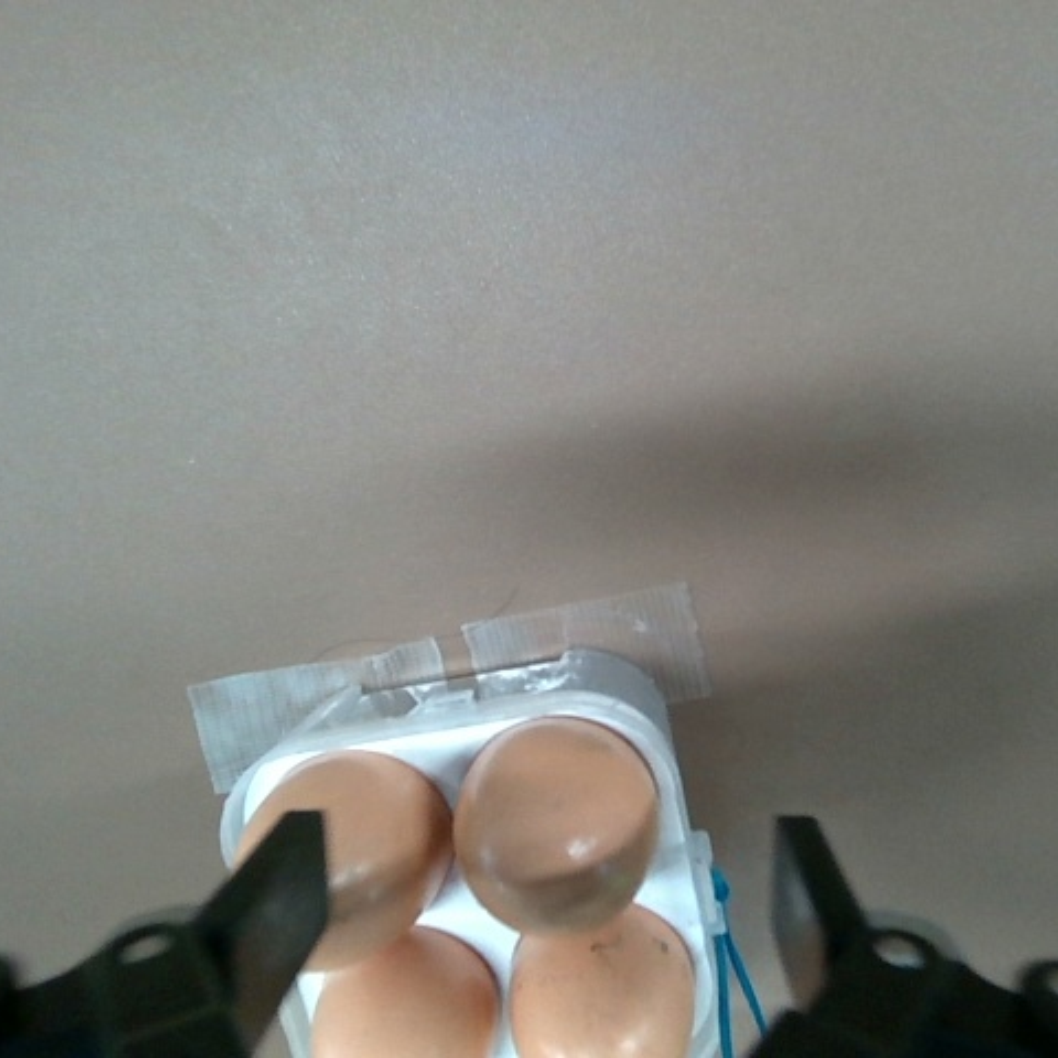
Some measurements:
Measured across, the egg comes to 4 cm.
